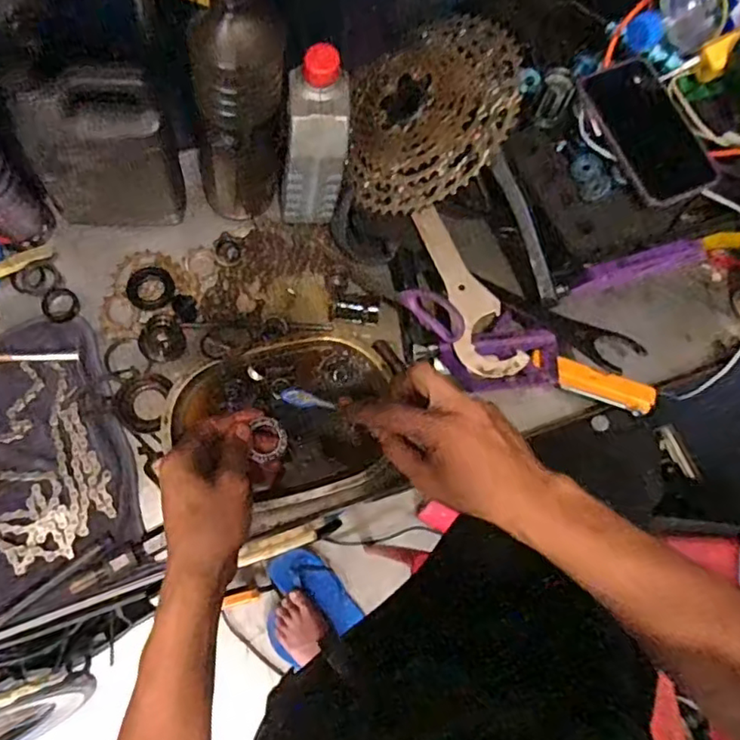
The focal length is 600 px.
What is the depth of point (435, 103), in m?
0.56
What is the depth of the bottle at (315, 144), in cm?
56.9
